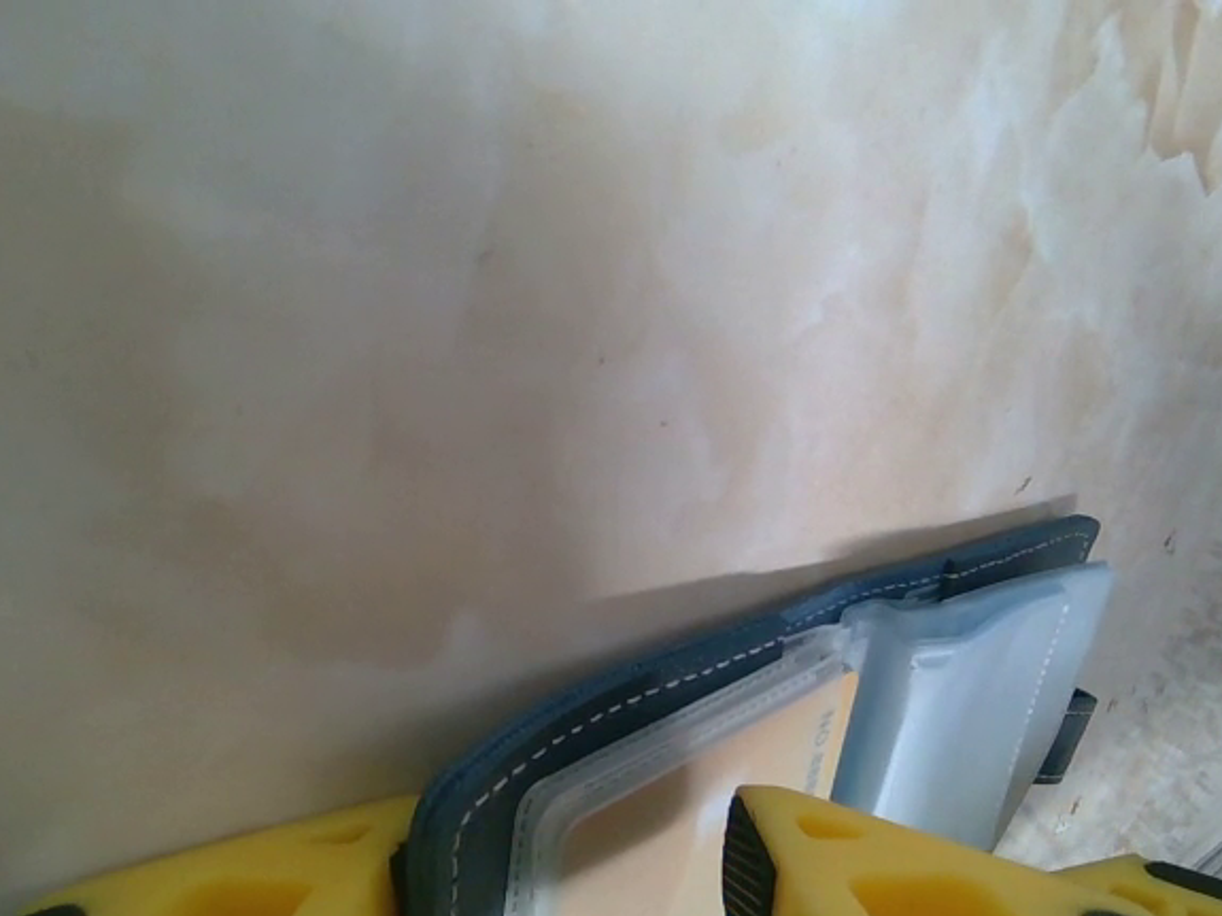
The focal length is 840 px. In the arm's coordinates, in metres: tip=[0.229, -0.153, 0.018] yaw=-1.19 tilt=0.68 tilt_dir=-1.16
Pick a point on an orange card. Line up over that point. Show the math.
Orange card: pixel (651, 851)
Where the gripper would land: (579, 822)
Error right in the picture ≈ 0.007 m
Error up in the picture ≈ -0.005 m
Picture right, in the arm's axes = (cos(yaw), sin(yaw)) = (cos(-1.19), sin(-1.19)) = (0.372, -0.928)
Picture up, in the arm's axes = (-sin(yaw), cos(yaw)) = (0.928, 0.372)
Move = error right × picture right + error up × picture up = 0.007 × (0.372, -0.928) + (-0.005) × (0.928, 0.372) = (-0.002, -0.008) m
Target = tip + move = (0.229, -0.153) + (-0.002, -0.008) = (0.227, -0.161) m
Length of the move = √((-0.002)² + (-0.008)²) = 0.008 m
Lined up before moving (within 0.02 m)? 0.008 < 0.02, so yes
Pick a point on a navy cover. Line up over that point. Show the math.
Navy cover: pixel (608, 713)
Where the gripper would land: (579, 822)
Error right in the picture ≈ 0.003 m
Error up in the picture ≈ 0.014 m
Picture right, in the arm's axes = (cos(yaw), sin(yaw)) = (cos(-1.19), sin(-1.19)) = (0.372, -0.928)
Picture up, in the arm's axes = (-sin(yaw), cos(yaw)) = (0.928, 0.372)
Move = error right × picture right + error up × picture up = 0.003 × (0.372, -0.928) + 0.014 × (0.928, 0.372) = (0.014, 0.002) m
Target = tip + move = (0.229, -0.153) + (0.014, 0.002) = (0.243, -0.151) m
Length of the move = √(0.014² + 0.002²) = 0.014 m
Lined up before moving (within 0.02 m)? 0.014 < 0.02, so yes
